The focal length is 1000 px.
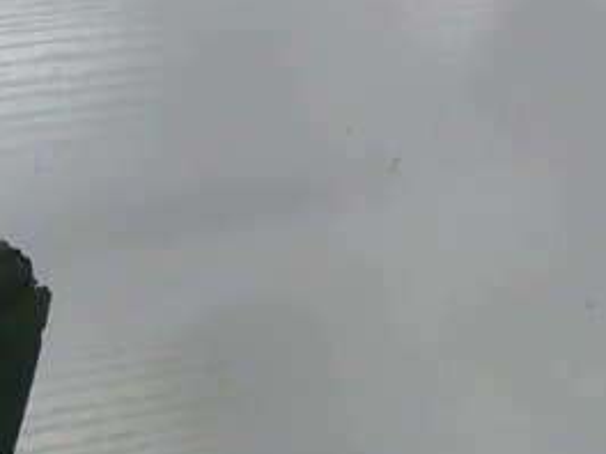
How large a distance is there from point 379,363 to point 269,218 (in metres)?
0.060

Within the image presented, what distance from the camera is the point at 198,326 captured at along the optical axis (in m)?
0.303

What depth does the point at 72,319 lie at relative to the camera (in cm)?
29.0

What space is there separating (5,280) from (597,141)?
0.257 meters

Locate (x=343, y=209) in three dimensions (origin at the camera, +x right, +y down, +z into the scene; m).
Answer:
(0.013, -0.006, 0.316)

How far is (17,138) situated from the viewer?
0.926 feet

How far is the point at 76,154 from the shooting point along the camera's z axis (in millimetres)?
288

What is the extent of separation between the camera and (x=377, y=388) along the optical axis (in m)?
0.323

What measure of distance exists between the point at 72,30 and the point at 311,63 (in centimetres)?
7.3

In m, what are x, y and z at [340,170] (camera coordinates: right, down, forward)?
(0.012, -0.018, 0.315)

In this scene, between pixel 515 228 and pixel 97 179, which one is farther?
pixel 515 228

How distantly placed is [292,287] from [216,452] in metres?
0.054

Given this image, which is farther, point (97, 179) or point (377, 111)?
point (377, 111)

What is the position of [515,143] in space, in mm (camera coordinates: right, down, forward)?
(73, -29, 335)

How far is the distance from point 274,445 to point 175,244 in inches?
2.75

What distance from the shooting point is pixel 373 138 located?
1.043 feet

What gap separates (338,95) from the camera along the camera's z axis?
1.027ft

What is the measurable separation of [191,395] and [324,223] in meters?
0.066

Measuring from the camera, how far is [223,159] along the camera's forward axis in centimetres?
30.2

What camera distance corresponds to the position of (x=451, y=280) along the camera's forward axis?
330mm
